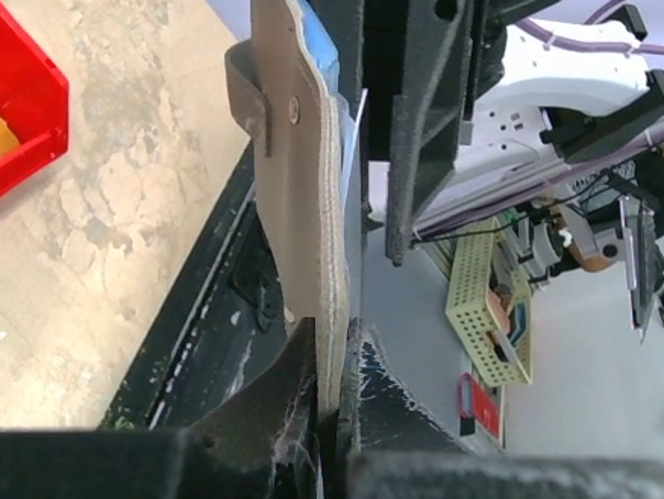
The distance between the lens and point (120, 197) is 0.556 meters.
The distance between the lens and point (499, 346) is 1.028 meters.
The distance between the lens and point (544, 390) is 3.116 meters.
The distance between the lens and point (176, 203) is 0.613 meters.
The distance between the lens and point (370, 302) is 0.849 meters.
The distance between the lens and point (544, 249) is 1.563 meters.
